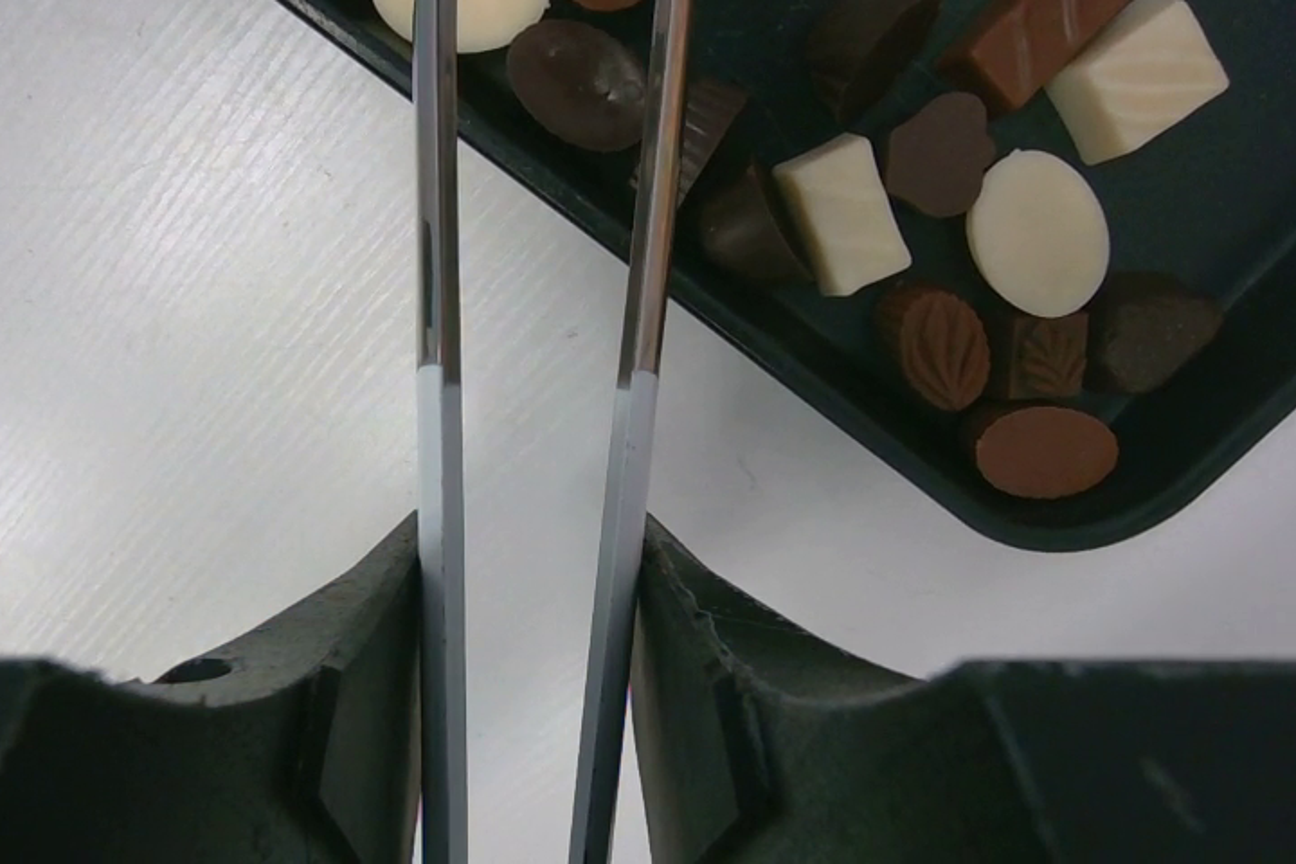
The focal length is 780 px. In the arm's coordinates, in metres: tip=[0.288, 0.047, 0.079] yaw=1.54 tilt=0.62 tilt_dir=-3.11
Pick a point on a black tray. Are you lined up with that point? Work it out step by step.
Black tray: pixel (1201, 197)
Going straight down, the gripper lands at: (543, 427)
Gap right in the picture ≈ 0.162 m
Gap up in the picture ≈ 0.063 m
Picture right, in the arm's axes = (cos(yaw), sin(yaw)) = (cos(1.54), sin(1.54)) = (0.031, 1.000)
Picture up, in the arm's axes = (-sin(yaw), cos(yaw)) = (-1.000, 0.031)
Move = gap right * picture right + gap up * picture up = 0.162 * (0.031, 1.000) + 0.063 * (-1.000, 0.031) = (-0.058, 0.164) m
Goal = tip + move = (0.288, 0.047) + (-0.058, 0.164) = (0.230, 0.211) m
Length of the move = sqrt((-0.058)^2 + 0.164^2) = 0.174 m
Lined up (within 0.02 m)? 0.174 >= 0.02, so no
